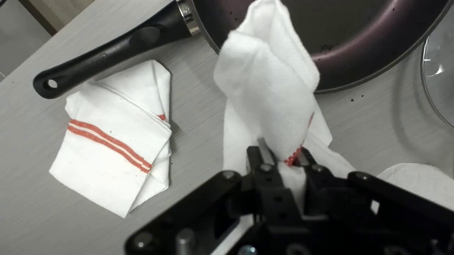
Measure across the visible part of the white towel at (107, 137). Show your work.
Real span ≈ 15.7 cm
Edge pixels: (65, 135), (168, 140)
Span in pixels = √((168 - 65)² + (140 - 135)²) = 103 px
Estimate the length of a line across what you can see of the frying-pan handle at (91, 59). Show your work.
Real span ≈ 18.0 cm
Edge pixels: (33, 86), (184, 17)
Span in pixels = √((184 - 33)² + (86 - 17)²) = 166 px
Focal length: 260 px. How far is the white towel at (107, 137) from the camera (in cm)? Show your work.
Distance from the camera = focal length · real span / span in pixels = 260 · 15.7 / 103 = 39.6 cm
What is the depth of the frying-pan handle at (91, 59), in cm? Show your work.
Distance from the camera = focal length · real span / span in pixels = 260 · 18.0 / 166 = 28.2 cm
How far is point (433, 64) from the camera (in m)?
0.37
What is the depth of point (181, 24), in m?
0.29
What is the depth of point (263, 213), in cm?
9.2
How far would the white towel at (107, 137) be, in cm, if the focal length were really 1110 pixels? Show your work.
Distance from the camera = focal length · real span / span in pixels = 1110 · 15.7 / 103 = 169.2 cm
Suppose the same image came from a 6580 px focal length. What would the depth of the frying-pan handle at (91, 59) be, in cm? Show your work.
Distance from the camera = focal length · real span / span in pixels = 6580 · 18.0 / 166 = 713.5 cm
